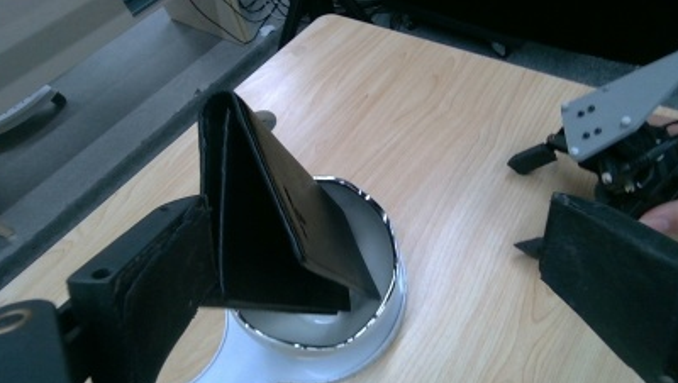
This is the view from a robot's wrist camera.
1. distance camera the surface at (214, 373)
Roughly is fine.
Around 31 cm.
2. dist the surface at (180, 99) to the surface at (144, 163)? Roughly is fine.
Estimated: 33 cm.
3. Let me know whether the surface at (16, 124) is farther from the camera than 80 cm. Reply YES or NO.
YES
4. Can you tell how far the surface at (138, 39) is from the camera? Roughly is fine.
Approximately 180 cm.
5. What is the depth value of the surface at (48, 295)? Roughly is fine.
Its depth is about 39 cm.
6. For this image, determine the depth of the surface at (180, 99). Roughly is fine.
Its depth is about 149 cm.
